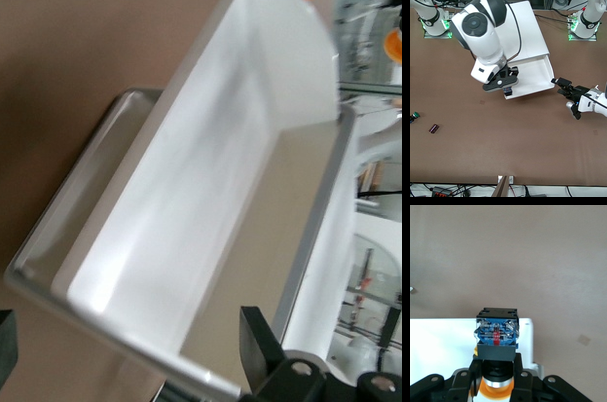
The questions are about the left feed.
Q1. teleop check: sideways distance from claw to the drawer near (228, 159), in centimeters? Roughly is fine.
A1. That's 8 cm right.

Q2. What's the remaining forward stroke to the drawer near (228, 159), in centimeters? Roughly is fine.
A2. Something like 21 cm.

